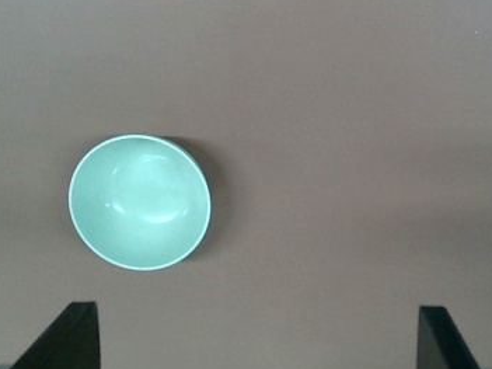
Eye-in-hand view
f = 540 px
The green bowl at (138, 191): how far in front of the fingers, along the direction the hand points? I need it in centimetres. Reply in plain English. Along the gripper's pointing direction, the green bowl at (138, 191) lies ahead of the fingertips by 40 centimeters.
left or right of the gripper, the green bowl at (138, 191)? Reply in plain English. Compared with the jaws, the green bowl at (138, 191) is off to the left.
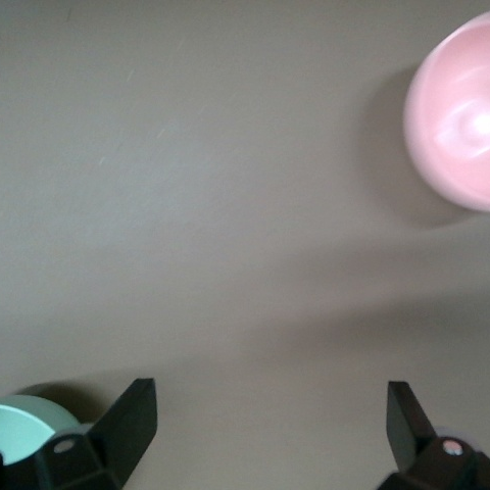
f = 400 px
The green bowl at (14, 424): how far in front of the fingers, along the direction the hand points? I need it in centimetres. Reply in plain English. Along the gripper's pointing direction, the green bowl at (14, 424) lies ahead of the fingertips by 17 centimeters.
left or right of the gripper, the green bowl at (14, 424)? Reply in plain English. Compared with the jaws, the green bowl at (14, 424) is off to the left.
